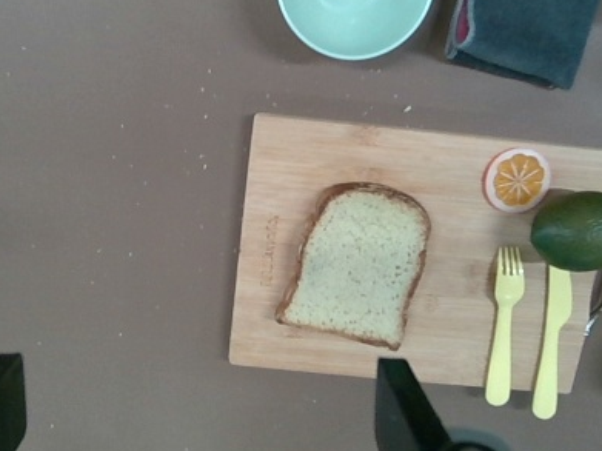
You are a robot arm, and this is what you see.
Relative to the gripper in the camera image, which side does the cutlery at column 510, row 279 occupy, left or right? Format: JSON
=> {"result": "right"}
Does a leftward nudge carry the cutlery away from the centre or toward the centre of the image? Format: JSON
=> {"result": "toward the centre"}
